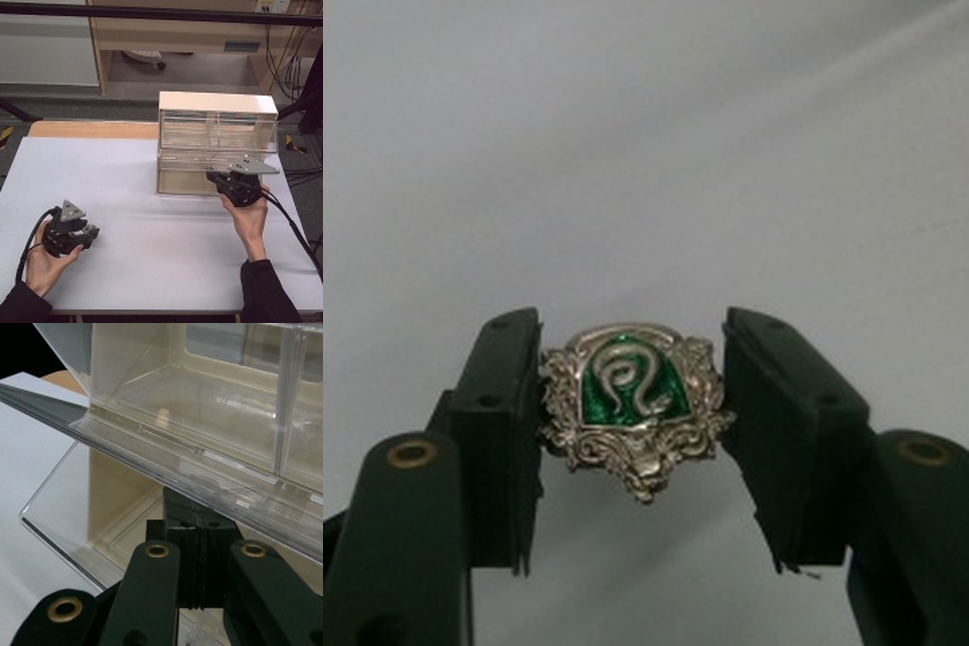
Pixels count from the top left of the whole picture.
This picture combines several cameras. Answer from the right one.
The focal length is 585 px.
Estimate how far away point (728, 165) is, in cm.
17.6
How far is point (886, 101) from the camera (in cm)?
18.7
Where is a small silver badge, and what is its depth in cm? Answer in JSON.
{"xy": [630, 405], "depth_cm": 8.6}
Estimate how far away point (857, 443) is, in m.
0.070
